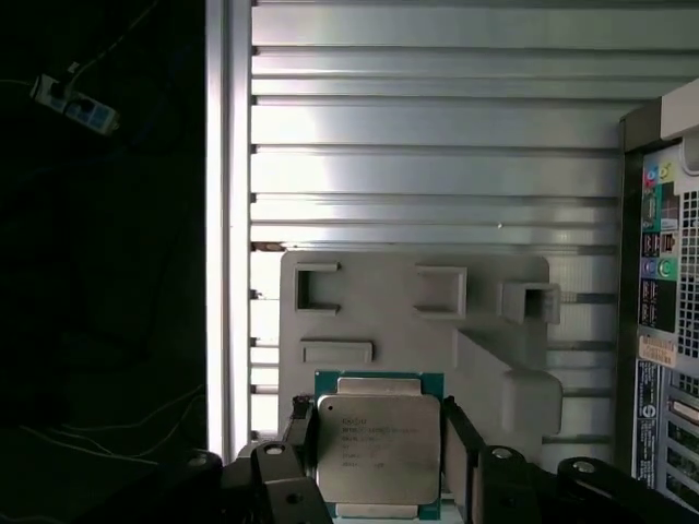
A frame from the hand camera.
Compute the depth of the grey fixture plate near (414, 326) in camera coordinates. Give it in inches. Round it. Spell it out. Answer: fourteen inches
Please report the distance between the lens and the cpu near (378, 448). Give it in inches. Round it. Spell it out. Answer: six inches
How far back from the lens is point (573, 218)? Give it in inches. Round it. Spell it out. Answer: fourteen inches
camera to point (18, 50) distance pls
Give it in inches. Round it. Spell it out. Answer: forty-six inches
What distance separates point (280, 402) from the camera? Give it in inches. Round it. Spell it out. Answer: fourteen inches
